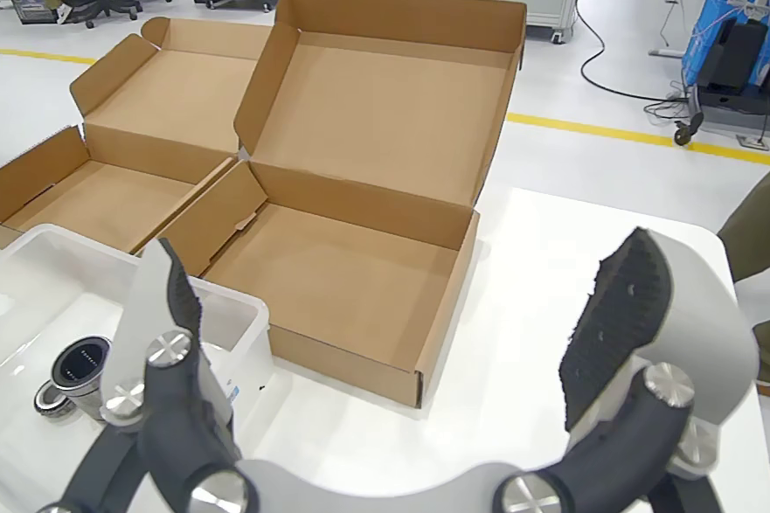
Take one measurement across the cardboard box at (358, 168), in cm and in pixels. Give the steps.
True size ≈ 31.7 cm
Endpoints: (236, 126), (472, 207)
Size in pixels = √((472 − 236)² + (207 − 126)²) = 250 px
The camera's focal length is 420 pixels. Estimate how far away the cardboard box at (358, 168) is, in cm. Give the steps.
Depth = focal length × true size ÷ size in pixels = 420 × 31.7 ÷ 250 = 53.3 cm
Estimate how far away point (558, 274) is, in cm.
47.3
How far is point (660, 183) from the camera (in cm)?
158.7
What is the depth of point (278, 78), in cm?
56.6
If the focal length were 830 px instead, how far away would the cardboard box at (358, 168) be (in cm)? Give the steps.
Depth = focal length × true size ÷ size in pixels = 830 × 31.7 ÷ 250 = 105.2 cm
